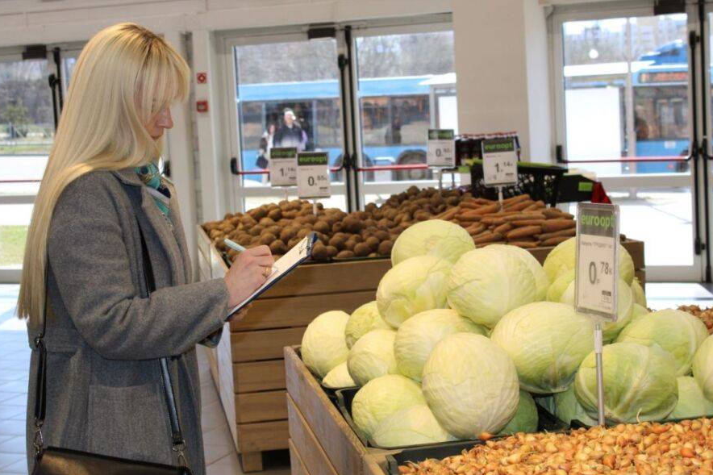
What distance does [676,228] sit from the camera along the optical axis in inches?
351

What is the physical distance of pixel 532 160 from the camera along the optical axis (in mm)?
8000

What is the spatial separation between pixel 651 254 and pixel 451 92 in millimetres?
2604

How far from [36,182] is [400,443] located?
987cm

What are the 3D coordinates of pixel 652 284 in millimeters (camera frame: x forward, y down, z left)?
(8767, 443, -2811)

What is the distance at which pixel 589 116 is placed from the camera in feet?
29.7

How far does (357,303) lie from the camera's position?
4495 millimetres

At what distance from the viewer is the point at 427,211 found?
5.40m

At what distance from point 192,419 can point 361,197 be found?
7884mm

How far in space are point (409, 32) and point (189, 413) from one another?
798 centimetres

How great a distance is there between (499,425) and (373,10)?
25.7 ft

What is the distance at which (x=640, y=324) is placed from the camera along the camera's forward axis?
217 cm

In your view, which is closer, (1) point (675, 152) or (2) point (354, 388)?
(2) point (354, 388)

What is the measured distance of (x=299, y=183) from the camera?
19.1 ft

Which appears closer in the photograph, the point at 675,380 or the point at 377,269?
the point at 675,380

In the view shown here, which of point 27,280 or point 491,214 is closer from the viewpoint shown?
point 27,280

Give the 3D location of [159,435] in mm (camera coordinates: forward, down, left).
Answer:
(1906, 405, 404)

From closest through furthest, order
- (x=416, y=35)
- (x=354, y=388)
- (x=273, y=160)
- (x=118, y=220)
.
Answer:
(x=118, y=220), (x=354, y=388), (x=273, y=160), (x=416, y=35)

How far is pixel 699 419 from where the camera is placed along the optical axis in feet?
6.03

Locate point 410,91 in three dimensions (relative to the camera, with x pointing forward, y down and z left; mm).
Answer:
(9712, -1527, -570)

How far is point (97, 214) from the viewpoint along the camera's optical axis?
1803mm

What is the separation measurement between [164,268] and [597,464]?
3.11 feet

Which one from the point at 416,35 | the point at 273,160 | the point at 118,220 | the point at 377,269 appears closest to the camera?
the point at 118,220
